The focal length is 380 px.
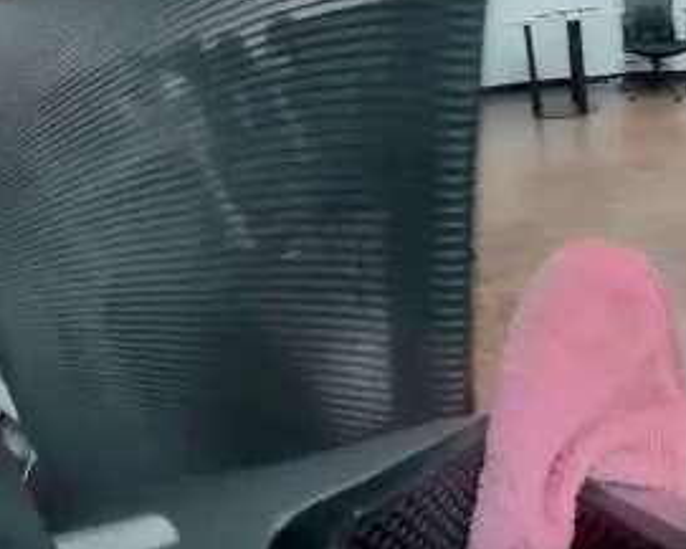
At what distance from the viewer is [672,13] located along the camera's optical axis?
6.095 ft

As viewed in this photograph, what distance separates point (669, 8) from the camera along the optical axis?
1848mm

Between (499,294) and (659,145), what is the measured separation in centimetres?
147.8

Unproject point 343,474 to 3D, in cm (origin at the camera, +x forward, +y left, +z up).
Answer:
(7.7, 0.2, -4.0)

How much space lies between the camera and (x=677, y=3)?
1849mm

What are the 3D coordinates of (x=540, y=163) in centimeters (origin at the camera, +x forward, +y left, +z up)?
(188.9, -106.3, 63.7)

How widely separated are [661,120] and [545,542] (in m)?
2.865

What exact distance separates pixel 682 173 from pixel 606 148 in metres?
0.543

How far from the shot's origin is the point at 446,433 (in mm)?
94

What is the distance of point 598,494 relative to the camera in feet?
0.222

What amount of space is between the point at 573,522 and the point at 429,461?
0.125ft

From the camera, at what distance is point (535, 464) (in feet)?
0.256

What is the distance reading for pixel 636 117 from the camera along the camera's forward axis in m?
1.934

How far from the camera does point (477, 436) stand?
0.095 metres

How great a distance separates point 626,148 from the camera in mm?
1678

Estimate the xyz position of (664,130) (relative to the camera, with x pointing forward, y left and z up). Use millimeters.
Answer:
(1680, -1910, 924)
